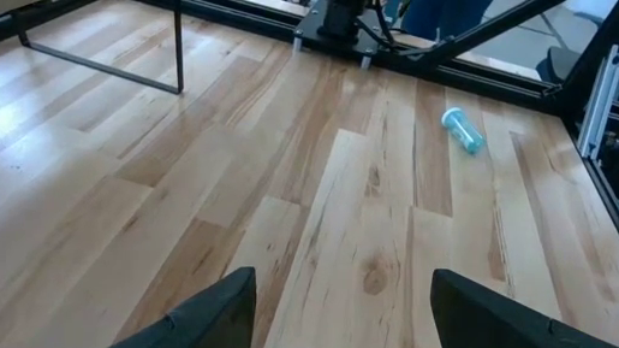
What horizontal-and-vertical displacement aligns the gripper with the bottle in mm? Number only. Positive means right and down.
[162, -5]

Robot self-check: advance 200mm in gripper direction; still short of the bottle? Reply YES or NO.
YES

